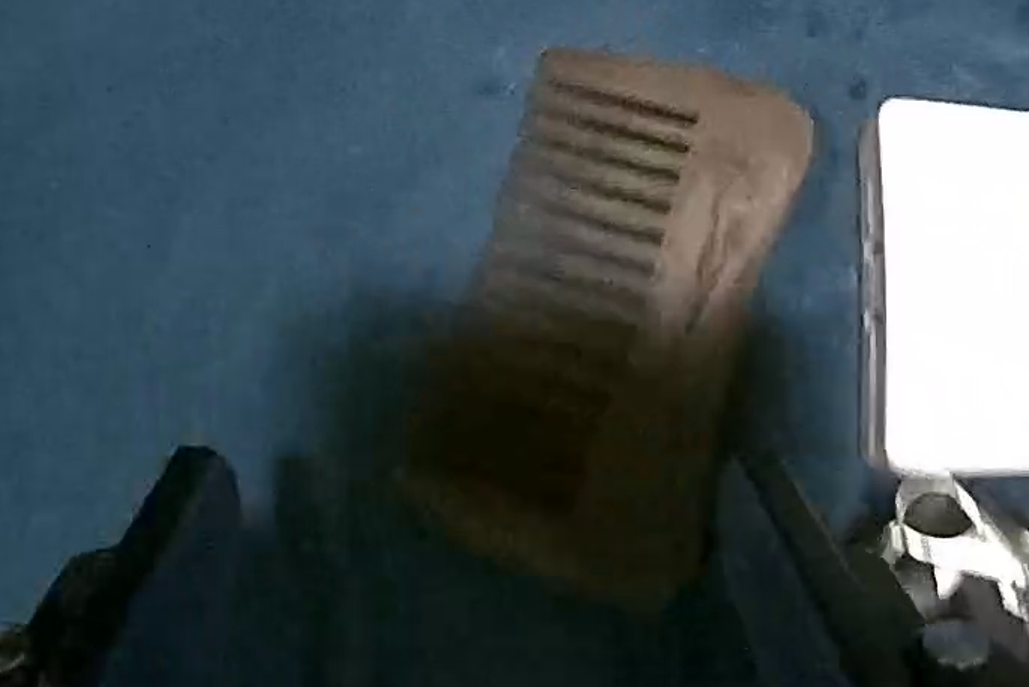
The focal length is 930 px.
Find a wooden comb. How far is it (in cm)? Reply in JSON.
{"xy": [615, 328], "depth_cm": 14.0}
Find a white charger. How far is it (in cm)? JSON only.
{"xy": [975, 283], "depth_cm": 13.1}
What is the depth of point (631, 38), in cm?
16.1
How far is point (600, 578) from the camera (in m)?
0.129
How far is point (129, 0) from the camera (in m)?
0.171
